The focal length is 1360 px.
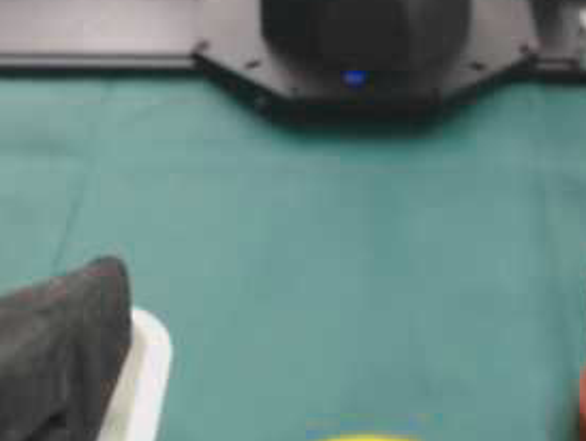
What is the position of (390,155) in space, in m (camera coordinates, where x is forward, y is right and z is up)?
(0.747, 0.053, 0.036)

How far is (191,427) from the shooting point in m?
0.568

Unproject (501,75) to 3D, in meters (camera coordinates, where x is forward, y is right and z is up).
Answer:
(0.797, 0.123, 0.085)

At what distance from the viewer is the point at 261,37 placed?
0.821 m

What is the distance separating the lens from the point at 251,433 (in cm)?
56.3

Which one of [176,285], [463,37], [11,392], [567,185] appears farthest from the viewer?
[463,37]

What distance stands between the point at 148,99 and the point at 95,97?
32mm

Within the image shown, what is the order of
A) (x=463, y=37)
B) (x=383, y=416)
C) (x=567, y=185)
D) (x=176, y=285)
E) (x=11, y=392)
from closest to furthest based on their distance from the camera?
(x=11, y=392) → (x=383, y=416) → (x=176, y=285) → (x=567, y=185) → (x=463, y=37)

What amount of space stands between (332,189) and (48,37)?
9.97 inches

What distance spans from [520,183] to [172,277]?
0.196m

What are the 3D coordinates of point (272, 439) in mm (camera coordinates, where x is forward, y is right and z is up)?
(559, -8, -90)

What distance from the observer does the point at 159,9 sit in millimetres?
905

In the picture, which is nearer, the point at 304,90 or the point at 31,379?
the point at 31,379

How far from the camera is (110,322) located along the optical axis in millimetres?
155

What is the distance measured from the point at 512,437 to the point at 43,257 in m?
0.251

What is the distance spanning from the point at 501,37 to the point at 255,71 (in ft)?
0.506

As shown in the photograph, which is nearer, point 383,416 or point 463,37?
point 383,416

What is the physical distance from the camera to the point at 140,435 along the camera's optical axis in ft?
1.644

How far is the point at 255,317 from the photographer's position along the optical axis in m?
0.628

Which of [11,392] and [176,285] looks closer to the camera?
[11,392]

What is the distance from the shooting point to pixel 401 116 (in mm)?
775

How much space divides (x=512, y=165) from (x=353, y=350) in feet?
0.591

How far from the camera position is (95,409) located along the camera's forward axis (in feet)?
0.499
